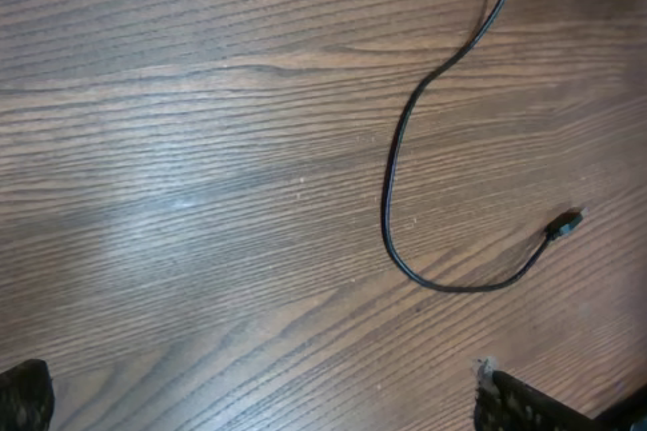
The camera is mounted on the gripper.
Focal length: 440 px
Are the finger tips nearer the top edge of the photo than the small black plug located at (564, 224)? No.
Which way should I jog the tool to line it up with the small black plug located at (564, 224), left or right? Right, no doubt.
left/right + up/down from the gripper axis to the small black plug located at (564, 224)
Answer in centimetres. The gripper should go 25.8 centimetres to the right and 8.7 centimetres down.
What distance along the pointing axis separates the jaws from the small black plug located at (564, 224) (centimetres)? 27.3 centimetres from the fingertips.
